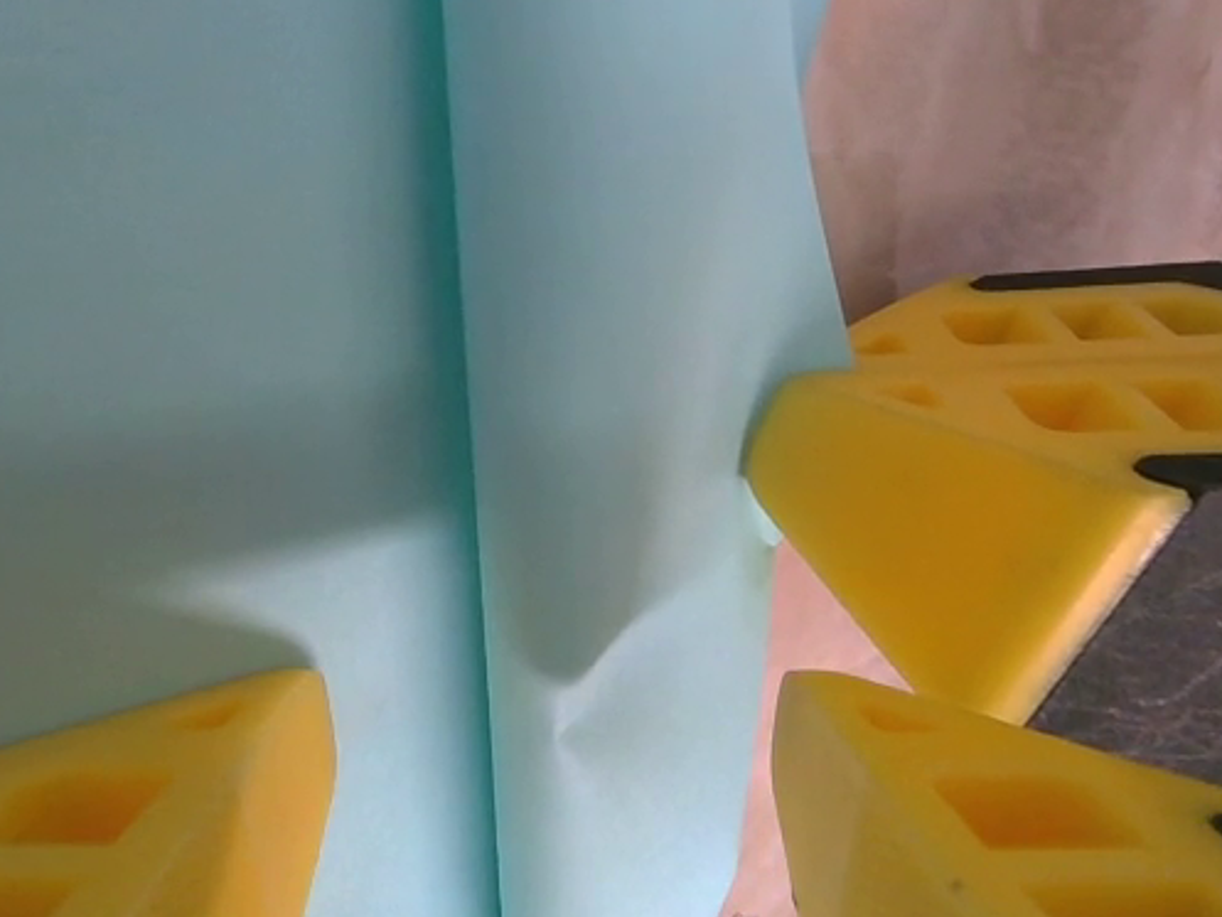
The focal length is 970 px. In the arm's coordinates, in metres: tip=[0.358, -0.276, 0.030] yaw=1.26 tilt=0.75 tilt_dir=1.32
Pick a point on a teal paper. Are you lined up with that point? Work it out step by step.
Teal paper: at (121, 411)
Going straight down, the gripper lands at: (472, 653)
Gap right in the image ≈ -0.030 m
Gap up in the image ≈ 0.037 m
Image right, in the arm's axes = (cos(yaw), sin(yaw)) = (cos(1.26), sin(1.26)) = (0.306, 0.952)
Image up, in the arm's axes = (-sin(yaw), cos(yaw)) = (-0.952, 0.306)
Move = gap right × image right + gap up × image up = -0.030 × (0.306, 0.952) + 0.037 × (-0.952, 0.306) = (-0.044, -0.017) m
Target = tip + move = (0.358, -0.276) + (-0.044, -0.017) = (0.314, -0.293) m
Length of the move = √((-0.044)² + (-0.017)²) = 0.047 m
Lined up (within 0.02 m)? 0.047 ≥ 0.02, so no
